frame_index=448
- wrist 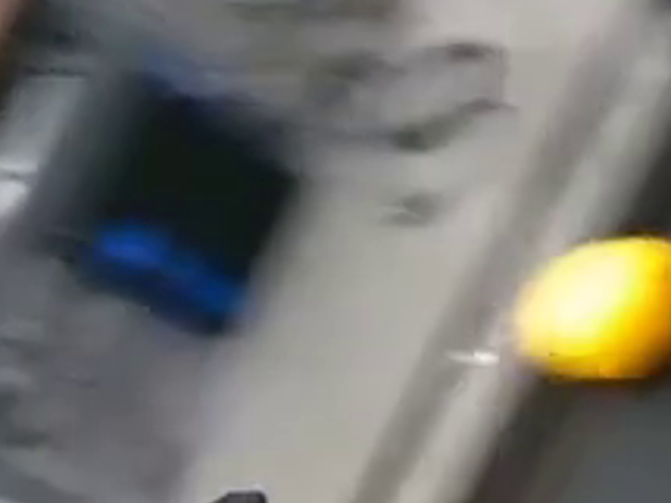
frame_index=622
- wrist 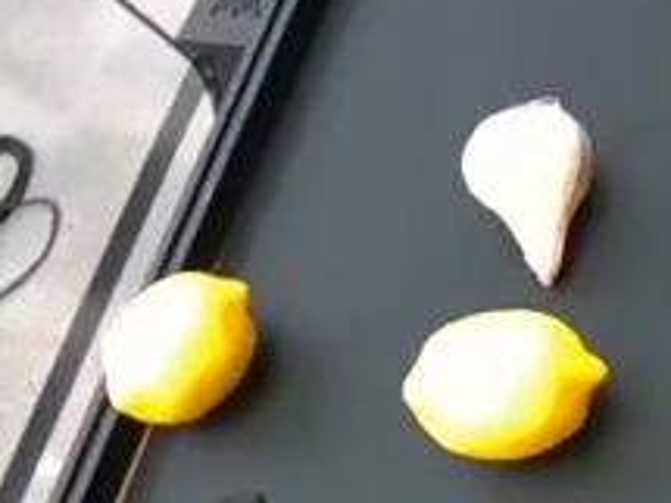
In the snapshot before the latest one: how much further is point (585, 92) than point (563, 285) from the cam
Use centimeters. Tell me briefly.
It's 152 cm deeper.
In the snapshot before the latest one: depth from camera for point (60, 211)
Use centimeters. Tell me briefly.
Point (60, 211) sits about 246 cm away.
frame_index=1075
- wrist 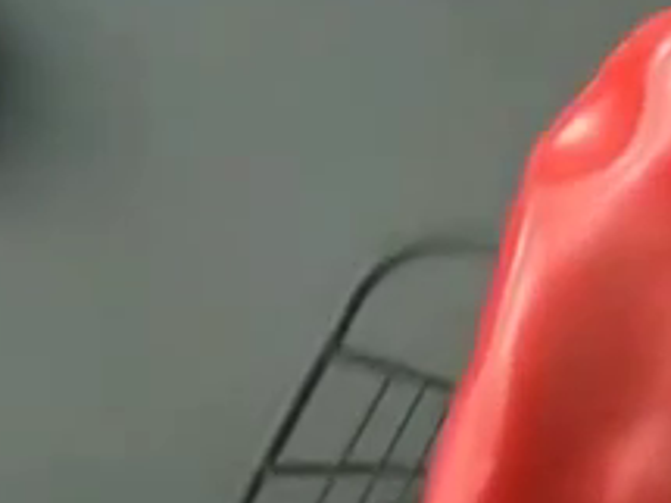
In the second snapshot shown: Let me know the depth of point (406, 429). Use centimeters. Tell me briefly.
That's 39 cm.
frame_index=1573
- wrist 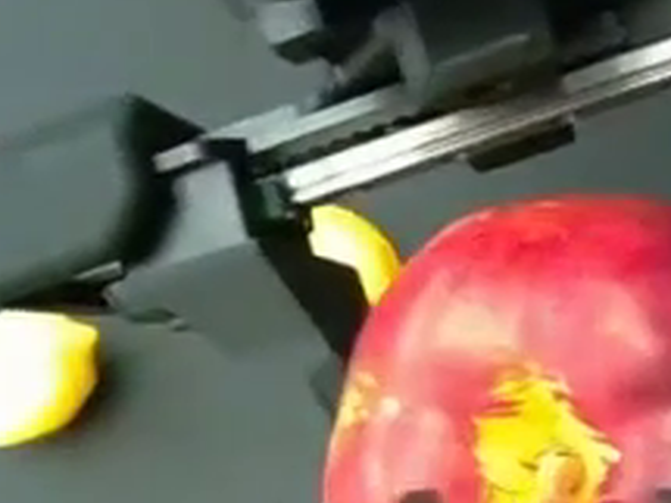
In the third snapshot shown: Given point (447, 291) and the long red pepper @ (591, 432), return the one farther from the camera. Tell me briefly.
It's point (447, 291).
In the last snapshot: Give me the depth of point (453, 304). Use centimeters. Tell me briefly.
Depth: 14 cm.
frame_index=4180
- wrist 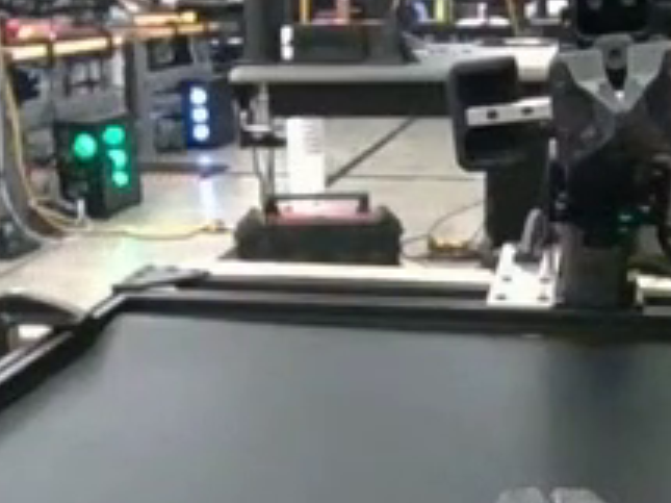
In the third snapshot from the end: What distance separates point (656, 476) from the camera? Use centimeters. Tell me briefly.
It's roughly 9 cm from the lens.
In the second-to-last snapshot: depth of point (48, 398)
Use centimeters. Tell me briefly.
Estimated at 41 cm.
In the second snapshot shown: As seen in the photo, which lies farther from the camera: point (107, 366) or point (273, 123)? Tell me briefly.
Point (273, 123) is farther.
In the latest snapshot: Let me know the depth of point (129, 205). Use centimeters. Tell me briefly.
Point (129, 205) sits about 509 cm away.
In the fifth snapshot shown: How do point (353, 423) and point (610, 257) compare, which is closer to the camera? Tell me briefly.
It's point (353, 423).
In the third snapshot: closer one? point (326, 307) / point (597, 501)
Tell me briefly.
That's point (597, 501).
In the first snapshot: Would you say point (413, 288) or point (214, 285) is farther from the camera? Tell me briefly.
That would be point (214, 285).
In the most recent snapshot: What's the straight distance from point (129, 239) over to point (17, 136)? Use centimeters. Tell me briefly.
Close to 65 cm.
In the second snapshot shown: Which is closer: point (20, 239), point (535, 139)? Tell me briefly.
Should be point (535, 139).
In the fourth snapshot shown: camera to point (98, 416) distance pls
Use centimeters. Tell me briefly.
Estimated at 44 cm.
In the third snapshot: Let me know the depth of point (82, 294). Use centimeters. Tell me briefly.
It's about 34 cm away.
